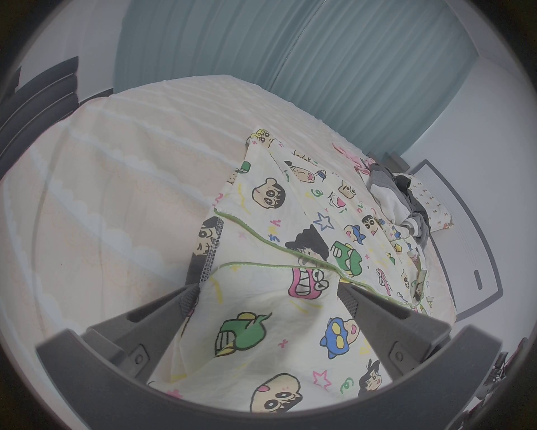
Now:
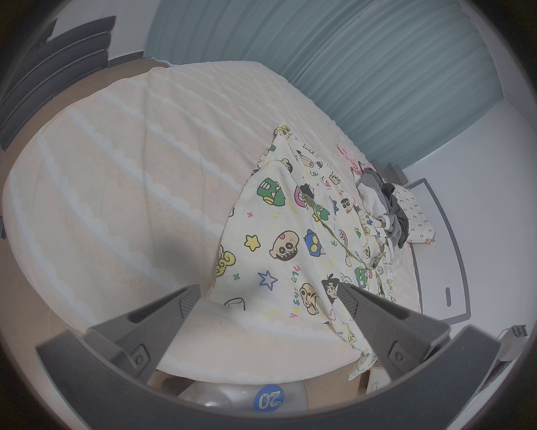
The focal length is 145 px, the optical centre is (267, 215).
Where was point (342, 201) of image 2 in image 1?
[364, 219]
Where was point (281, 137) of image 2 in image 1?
[256, 146]
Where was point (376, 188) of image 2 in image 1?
[392, 186]
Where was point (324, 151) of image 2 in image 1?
[321, 155]
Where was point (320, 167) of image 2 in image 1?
[324, 178]
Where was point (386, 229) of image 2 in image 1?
[415, 236]
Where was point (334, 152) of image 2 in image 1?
[332, 154]
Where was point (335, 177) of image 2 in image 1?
[347, 188]
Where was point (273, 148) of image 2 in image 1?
[245, 167]
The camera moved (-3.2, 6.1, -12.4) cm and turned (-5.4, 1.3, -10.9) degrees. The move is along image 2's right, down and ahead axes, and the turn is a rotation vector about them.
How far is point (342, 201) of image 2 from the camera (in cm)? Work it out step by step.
Same point in image 1: (364, 219)
Lens distortion: too large to triangulate
Estimated depth ≈ 38.9 cm
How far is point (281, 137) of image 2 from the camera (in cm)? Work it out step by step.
Same point in image 1: (256, 146)
Lens distortion: too large to triangulate
Estimated depth ≈ 32.0 cm
